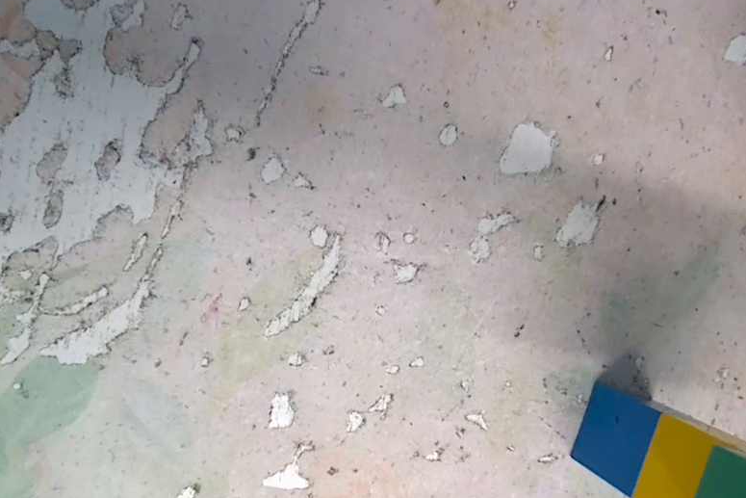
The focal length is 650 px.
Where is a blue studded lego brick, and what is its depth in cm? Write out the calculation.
Position in the image: (613, 440)
Opposite edges: (600, 477), (629, 396)
Size in pixels = sqrt((629 - 600)^2 + (477 - 396)^2) = 86 px
True size ≈ 3.1 cm
Depth = focal length * true size / size in pixels = 650 * 3.1 / 86 = 23.4 cm
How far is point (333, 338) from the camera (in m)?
0.23
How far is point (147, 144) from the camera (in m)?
0.20
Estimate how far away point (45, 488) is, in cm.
21.0
